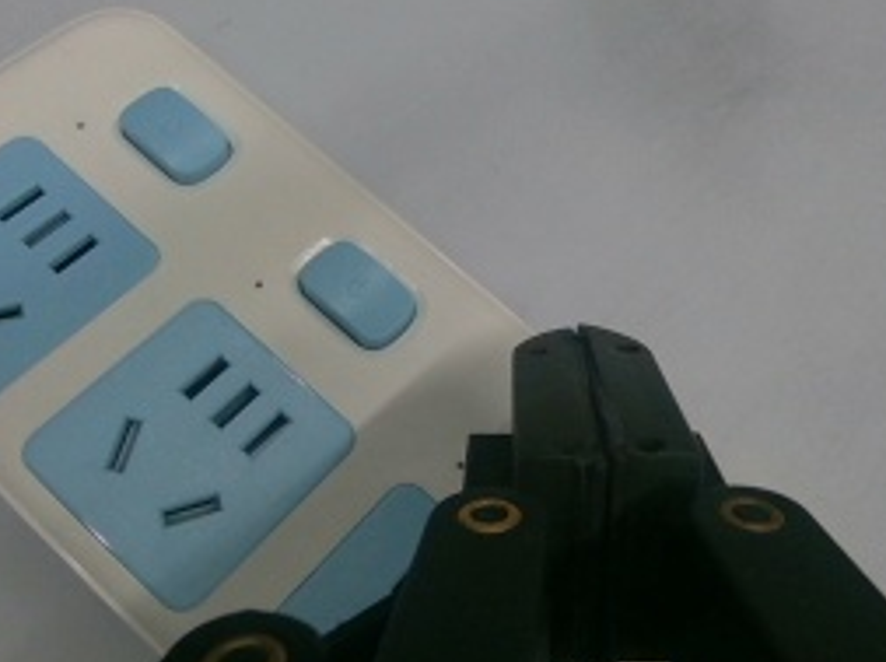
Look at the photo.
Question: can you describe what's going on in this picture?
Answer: a cream power strip with light blue outlets and switches lies at an angle on the left. a black gripper with its jaws closed reaches in from the bottom right, covering part of the strip. nothing is plugged into the sockets that can be seen.

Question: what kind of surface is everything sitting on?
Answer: a plain, pale grey surface

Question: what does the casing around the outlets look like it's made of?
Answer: hard plastic

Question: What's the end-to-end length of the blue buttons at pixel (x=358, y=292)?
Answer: 1.9cm

